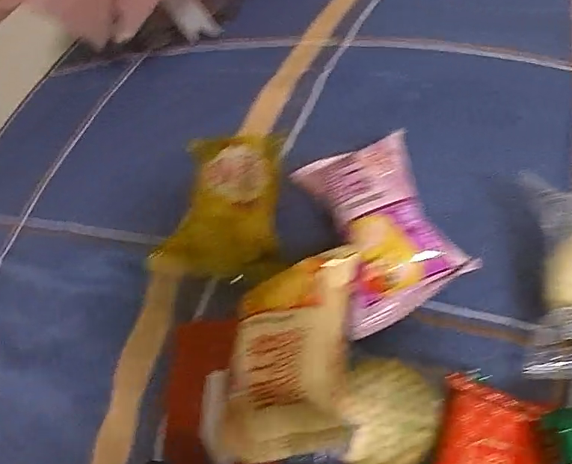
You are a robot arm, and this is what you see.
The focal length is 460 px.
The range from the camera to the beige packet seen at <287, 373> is 16 cm.
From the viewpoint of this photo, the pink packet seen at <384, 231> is 21 cm away.
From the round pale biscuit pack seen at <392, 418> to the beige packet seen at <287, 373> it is 5 cm.
